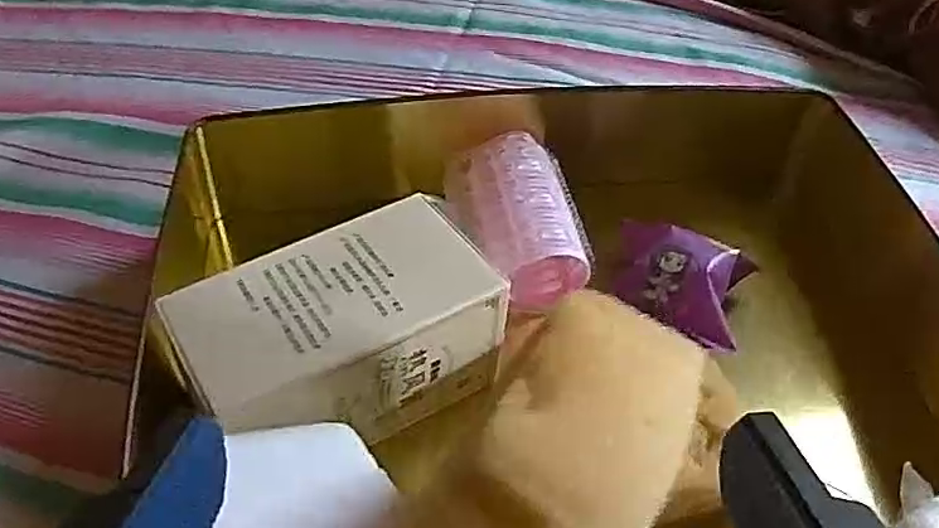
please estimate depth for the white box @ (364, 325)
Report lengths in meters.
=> 0.217 meters.
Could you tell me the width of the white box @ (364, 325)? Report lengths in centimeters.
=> 6.7 centimeters.
